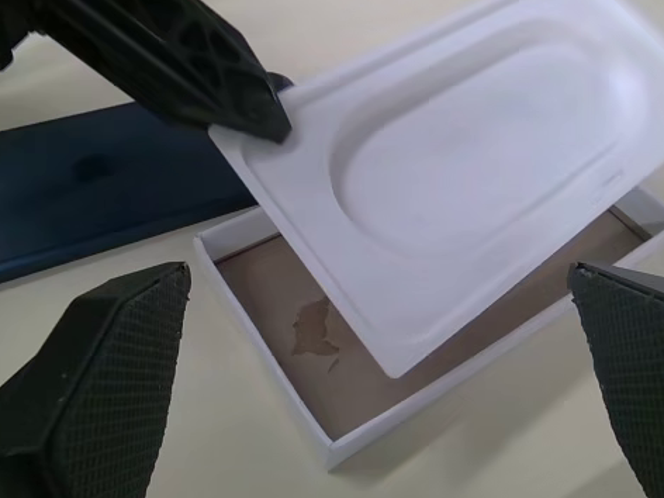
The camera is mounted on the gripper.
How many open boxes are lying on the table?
Just one
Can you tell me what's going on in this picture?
A black gripper holds up a white tray-like piece with a rounded recess over a shallow, open white box on a pale surface, with a dark flat object lying nearby.
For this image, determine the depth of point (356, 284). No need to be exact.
158 mm
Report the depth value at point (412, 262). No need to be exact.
160 mm
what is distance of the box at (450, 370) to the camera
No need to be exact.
173 mm
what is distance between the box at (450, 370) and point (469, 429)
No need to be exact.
19 mm
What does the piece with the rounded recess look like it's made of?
It looks like thin molded plastic.
